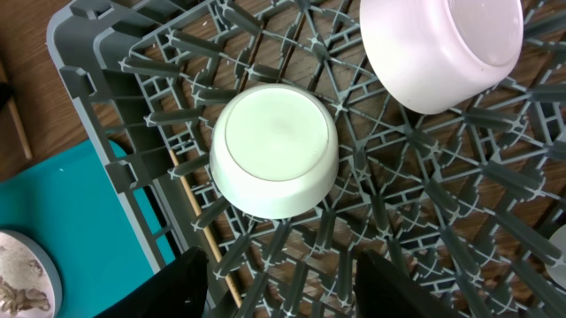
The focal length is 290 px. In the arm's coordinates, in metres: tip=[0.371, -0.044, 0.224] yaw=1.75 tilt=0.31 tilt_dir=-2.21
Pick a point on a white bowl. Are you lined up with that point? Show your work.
White bowl: pixel (274, 153)
Going straight down, the gripper lands at: (316, 170)
Offset right in the image: about -0.032 m
Offset up in the image: about 0.013 m
Image right, in the arm's axes = (cos(yaw), sin(yaw)) = (cos(1.75), sin(1.75)) = (-0.178, 0.984)
Image up, in the arm's axes = (-sin(yaw), cos(yaw)) = (-0.984, -0.178)
Move = offset right * image right + offset up * image up = -0.032 * (-0.178, 0.984) + 0.013 * (-0.984, -0.178) = (-0.007, -0.034) m
Target = tip + move = (0.371, -0.044) + (-0.007, -0.034) = (0.364, -0.078) m
Distance to move = sqrt((-0.007)^2 + (-0.034)^2) = 0.035 m
Lined up (within 0.02 m)? 0.035 >= 0.02, so no
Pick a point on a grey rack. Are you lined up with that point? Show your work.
Grey rack: pixel (138, 65)
Going straight down, the gripper lands at: (316, 170)
Offset right in the image: about -0.167 m
Offset up in the image: about 0.082 m
Image right, in the arm's axes = (cos(yaw), sin(yaw)) = (cos(1.75), sin(1.75)) = (-0.178, 0.984)
Image up, in the arm's axes = (-sin(yaw), cos(yaw)) = (-0.984, -0.178)
Move = offset right * image right + offset up * image up = -0.167 * (-0.178, 0.984) + 0.082 * (-0.984, -0.178) = (-0.051, -0.179) m
Target = tip + move = (0.371, -0.044) + (-0.051, -0.179) = (0.320, -0.223) m
Distance to move = sqrt((-0.051)^2 + (-0.179)^2) = 0.186 m
Lined up (within 0.02 m)? 0.186 >= 0.02, so no
